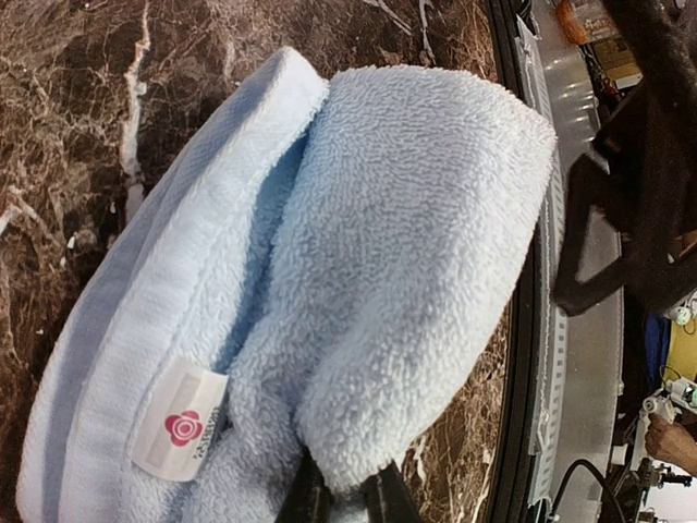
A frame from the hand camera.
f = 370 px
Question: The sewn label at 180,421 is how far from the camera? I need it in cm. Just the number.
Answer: 7.6

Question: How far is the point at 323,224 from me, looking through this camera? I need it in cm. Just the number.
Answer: 9.0

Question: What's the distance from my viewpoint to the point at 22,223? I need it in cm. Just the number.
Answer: 7.3

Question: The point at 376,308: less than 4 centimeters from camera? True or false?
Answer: False

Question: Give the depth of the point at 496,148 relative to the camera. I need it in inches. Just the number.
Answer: 3.1

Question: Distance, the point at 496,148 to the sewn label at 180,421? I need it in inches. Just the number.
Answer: 3.8

